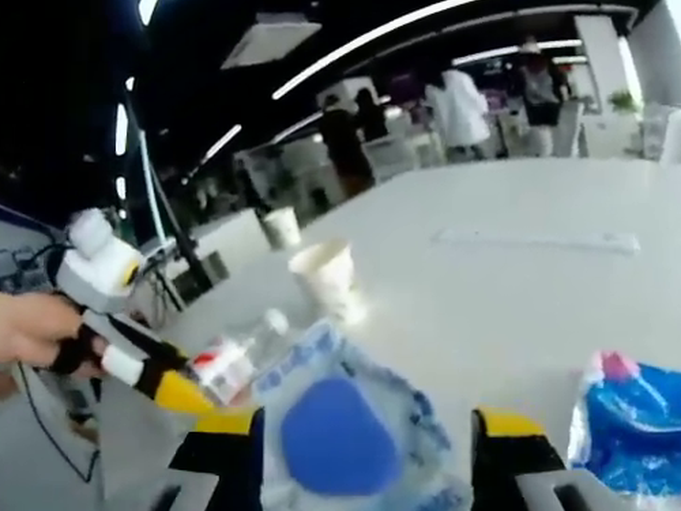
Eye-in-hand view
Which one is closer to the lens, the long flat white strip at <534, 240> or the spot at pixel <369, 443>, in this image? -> the spot at pixel <369, 443>
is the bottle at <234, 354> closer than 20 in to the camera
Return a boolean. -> true
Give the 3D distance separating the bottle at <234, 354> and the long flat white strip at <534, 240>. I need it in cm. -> about 37.7 cm
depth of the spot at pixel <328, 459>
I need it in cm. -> about 15.1 cm
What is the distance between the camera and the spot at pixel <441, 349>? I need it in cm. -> about 22.0 cm
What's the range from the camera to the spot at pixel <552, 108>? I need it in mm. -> about 1642 mm
